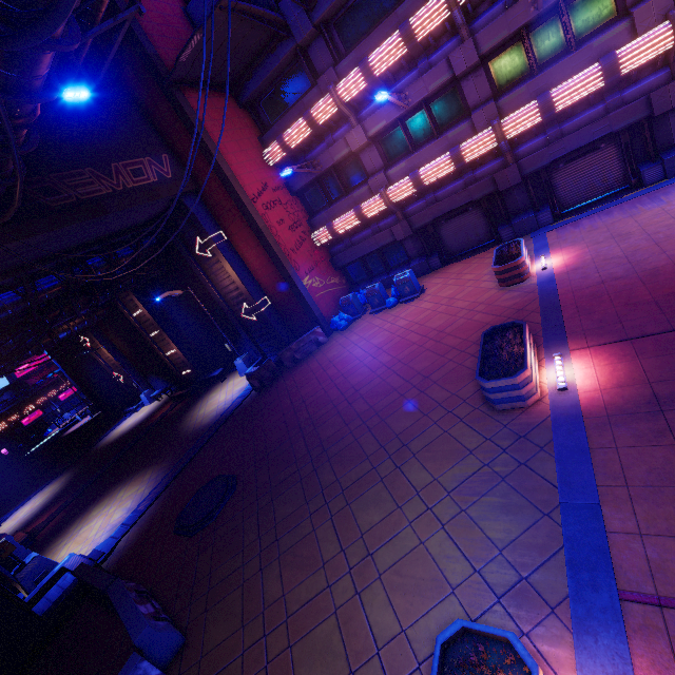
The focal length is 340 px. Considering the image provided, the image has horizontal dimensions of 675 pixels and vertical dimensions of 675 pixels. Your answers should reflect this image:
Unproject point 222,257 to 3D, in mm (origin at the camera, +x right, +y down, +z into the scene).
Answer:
(-5651, -3897, 16516)

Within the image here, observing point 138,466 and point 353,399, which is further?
point 138,466

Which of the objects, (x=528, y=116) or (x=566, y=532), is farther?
(x=528, y=116)

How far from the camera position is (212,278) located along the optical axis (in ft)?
58.7

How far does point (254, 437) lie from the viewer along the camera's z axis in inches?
486

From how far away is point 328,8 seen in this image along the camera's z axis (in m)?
13.5

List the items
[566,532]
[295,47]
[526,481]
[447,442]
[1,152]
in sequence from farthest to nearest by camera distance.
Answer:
[295,47], [1,152], [447,442], [526,481], [566,532]

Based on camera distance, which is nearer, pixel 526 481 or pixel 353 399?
pixel 526 481

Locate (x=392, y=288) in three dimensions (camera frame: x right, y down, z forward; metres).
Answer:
(2.66, -2.36, 16.23)

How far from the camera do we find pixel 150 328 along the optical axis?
22969 millimetres

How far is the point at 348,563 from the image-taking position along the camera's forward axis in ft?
19.9

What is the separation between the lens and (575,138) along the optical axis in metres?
12.6

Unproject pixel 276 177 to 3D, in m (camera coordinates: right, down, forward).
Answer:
(-3.19, -8.40, 17.75)

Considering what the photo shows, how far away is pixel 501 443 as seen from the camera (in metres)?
6.49

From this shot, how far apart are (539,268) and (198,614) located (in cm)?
1351

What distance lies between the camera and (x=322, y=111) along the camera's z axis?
15.1m

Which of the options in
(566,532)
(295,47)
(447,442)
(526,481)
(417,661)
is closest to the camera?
(417,661)

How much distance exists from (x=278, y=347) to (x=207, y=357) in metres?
7.22

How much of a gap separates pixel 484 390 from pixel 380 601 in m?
4.31

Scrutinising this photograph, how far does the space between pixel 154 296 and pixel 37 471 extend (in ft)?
68.0

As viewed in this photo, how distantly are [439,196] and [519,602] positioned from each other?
1542 centimetres

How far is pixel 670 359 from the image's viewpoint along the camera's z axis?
6105 mm

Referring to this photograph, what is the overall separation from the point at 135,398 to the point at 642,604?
33.5 metres
